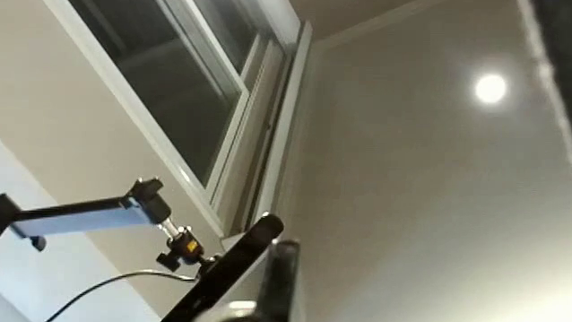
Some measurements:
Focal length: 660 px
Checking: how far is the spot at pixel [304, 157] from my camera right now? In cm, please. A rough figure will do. 328 centimeters
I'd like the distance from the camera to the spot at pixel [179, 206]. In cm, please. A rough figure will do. 226 centimeters
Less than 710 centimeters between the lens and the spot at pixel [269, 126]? Yes
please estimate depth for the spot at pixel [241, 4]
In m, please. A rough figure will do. 3.78 meters
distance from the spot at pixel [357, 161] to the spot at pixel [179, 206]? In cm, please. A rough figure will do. 104 centimeters
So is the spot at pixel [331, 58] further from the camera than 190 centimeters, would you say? Yes
